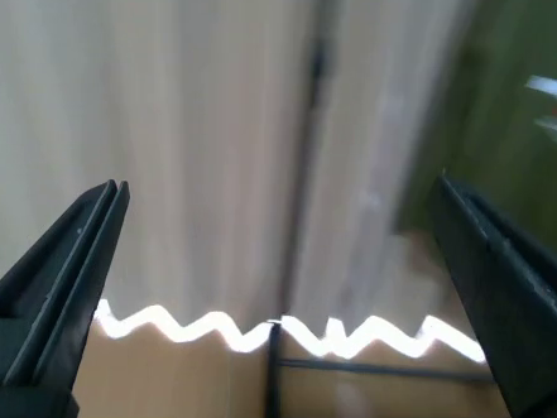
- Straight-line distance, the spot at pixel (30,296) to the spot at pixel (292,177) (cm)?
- 78.1 centimeters or so.
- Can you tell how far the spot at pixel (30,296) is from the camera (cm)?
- About 10.2 centimeters from the camera.
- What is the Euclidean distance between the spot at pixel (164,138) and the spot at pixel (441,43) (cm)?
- I get 51.0 centimeters.
